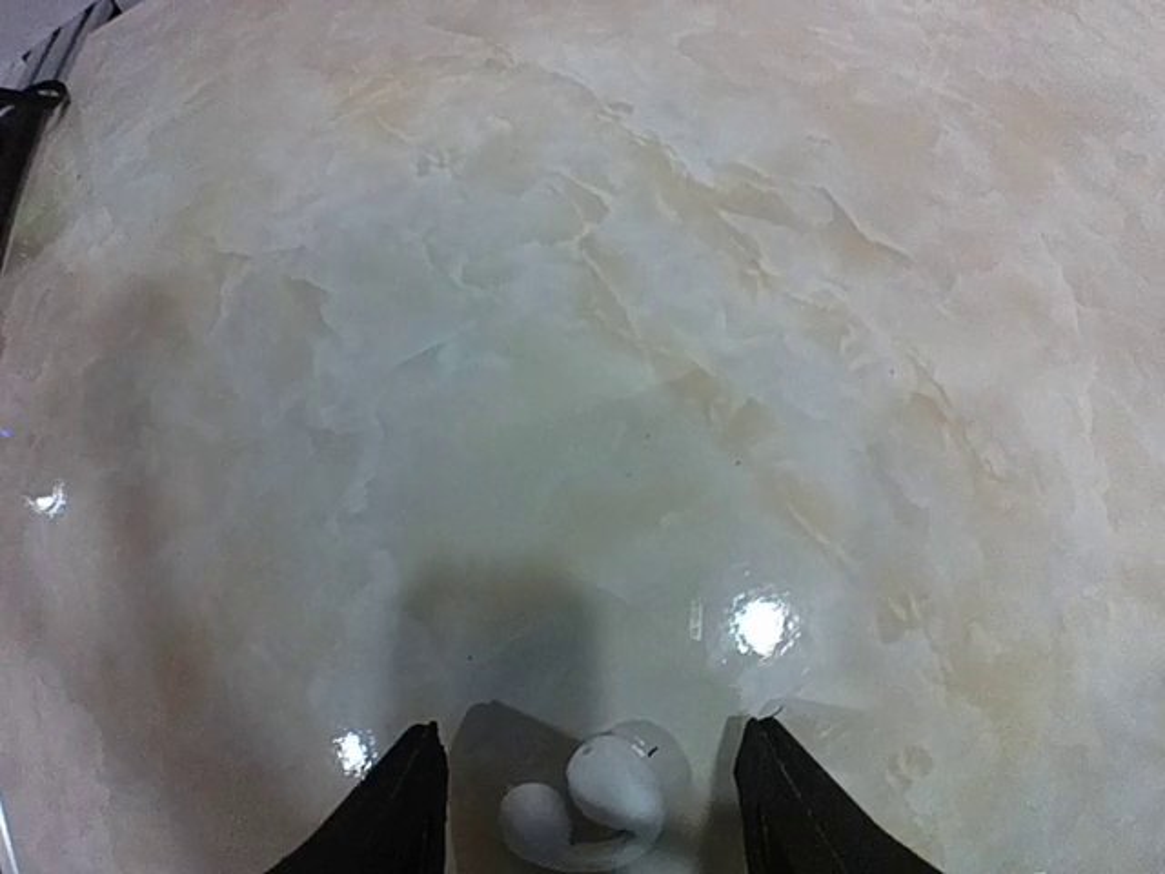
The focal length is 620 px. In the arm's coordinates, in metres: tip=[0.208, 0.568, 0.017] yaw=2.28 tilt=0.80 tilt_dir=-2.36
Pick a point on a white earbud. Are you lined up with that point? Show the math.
White earbud: pixel (610, 785)
Spot straight below the gripper: (594, 751)
Gap right in the picture ≈ 0.003 m
Gap up in the picture ≈ -0.006 m
Picture right, in the arm's axes = (cos(yaw), sin(yaw)) = (cos(2.28), sin(2.28)) = (-0.651, 0.759)
Picture up, in the arm's axes = (-sin(yaw), cos(yaw)) = (-0.759, -0.651)
Move = gap right × picture right + gap up × picture up = 0.003 × (-0.651, 0.759) + (-0.006) × (-0.759, -0.651) = (0.003, 0.006) m
New position = tip + move = (0.208, 0.568) + (0.003, 0.006) = (0.211, 0.574) m
Length of the move = √(0.003² + 0.006²) = 0.007 m
Lined up (within 0.02 m)? 0.007 < 0.02, so yes
